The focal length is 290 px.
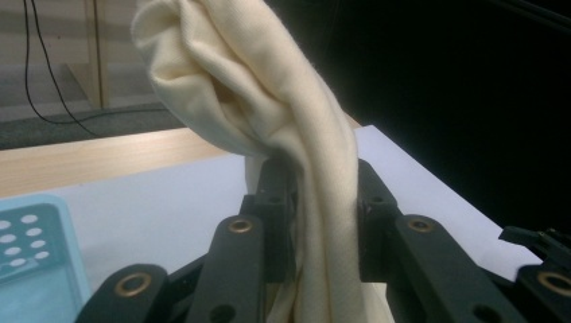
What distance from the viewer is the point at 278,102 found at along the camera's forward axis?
90 mm

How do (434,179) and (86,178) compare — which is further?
(434,179)

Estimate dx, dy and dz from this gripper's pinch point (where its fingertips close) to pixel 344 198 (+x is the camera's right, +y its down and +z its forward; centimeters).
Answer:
(0.7, 0.3, -3.0)

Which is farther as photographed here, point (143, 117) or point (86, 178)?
point (143, 117)

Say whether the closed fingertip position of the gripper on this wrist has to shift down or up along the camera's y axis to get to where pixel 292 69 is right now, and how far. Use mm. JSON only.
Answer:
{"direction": "up", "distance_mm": 35}

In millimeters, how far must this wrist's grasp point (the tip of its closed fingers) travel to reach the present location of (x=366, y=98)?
1339

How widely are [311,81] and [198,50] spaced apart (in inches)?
1.39

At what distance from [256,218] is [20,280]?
0.28 meters

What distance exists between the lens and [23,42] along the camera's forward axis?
3.342 feet

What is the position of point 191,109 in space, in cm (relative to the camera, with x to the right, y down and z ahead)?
(-3.1, -1.7, 9.7)

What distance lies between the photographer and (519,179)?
95.8 cm

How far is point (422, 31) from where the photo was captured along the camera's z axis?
114.8 centimetres

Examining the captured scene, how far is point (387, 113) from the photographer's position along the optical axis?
1.30 metres

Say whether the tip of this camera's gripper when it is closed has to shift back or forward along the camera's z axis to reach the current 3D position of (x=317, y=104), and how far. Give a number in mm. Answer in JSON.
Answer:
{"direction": "back", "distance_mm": 26}

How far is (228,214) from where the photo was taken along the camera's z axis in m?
0.37

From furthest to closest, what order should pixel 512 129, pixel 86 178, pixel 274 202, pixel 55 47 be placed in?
pixel 55 47
pixel 512 129
pixel 86 178
pixel 274 202

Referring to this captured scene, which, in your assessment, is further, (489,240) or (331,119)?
(489,240)

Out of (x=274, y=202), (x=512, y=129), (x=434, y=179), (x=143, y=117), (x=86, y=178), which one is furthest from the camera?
(x=143, y=117)

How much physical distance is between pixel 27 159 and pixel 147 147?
0.14 m

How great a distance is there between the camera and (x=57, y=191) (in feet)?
1.02

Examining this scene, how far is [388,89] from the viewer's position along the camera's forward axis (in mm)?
1279

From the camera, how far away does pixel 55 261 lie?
25.3 cm

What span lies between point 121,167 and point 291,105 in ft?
1.21

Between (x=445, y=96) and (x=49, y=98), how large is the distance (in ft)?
5.31

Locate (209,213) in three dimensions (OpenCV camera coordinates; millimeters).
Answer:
(-94, 64, 359)

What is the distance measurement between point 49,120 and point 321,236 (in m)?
1.54

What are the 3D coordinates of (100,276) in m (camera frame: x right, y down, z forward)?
(-0.171, 0.106, 0.268)
